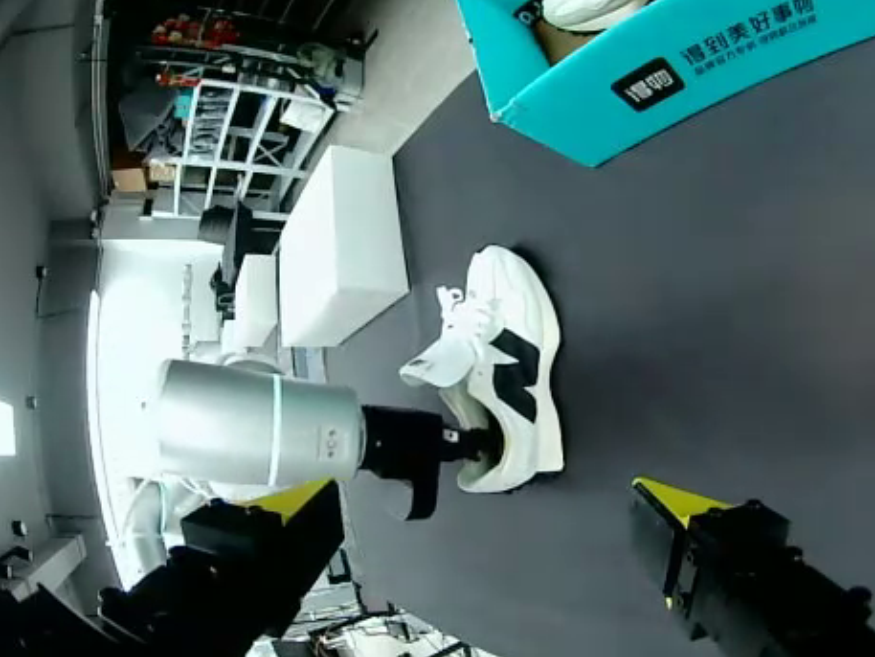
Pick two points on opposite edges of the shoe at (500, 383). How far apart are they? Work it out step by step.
True size ≈ 24.3 cm
Endpoints: (450, 289), (547, 470)
Size in the image = sqrt((547 - 450)^2 + (470 - 289)^2) = 205 px
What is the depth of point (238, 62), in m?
2.112
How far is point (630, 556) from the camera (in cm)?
38.5
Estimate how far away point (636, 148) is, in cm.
37.7
